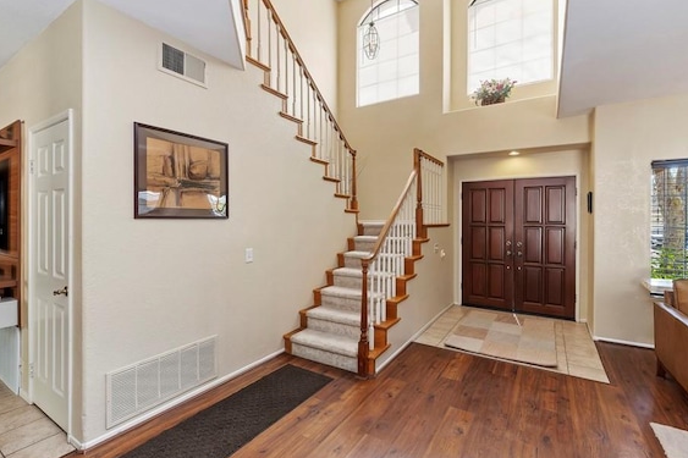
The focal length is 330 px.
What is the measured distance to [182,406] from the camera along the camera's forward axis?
2.63 metres

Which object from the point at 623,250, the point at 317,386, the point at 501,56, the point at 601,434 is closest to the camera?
the point at 601,434

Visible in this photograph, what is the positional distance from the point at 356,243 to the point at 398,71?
3198 mm

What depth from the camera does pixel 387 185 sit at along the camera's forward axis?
5.60 meters

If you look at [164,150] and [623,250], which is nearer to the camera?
[164,150]

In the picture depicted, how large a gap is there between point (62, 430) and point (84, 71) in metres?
2.43

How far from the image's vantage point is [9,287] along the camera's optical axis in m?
2.76

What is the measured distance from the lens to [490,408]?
2625mm

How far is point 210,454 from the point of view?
6.92 feet

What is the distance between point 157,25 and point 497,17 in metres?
5.09

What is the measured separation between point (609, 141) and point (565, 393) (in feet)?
9.46

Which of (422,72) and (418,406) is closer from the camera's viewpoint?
(418,406)

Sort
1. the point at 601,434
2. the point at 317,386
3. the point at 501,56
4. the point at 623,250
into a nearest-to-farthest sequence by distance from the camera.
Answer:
the point at 601,434 < the point at 317,386 < the point at 623,250 < the point at 501,56

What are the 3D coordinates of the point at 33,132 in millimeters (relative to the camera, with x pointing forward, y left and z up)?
(2523, 2378, 742)

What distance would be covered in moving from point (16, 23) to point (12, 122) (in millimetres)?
832

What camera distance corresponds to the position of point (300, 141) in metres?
3.84

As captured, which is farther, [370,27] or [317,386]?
[370,27]

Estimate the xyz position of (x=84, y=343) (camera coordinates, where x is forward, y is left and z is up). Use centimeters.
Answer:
(212, 164, -73)

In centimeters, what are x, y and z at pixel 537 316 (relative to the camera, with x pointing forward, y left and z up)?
(504, -288, -130)

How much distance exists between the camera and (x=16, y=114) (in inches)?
108

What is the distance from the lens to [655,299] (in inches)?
144

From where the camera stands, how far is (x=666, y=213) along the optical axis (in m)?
3.70

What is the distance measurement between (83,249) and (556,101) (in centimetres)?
506
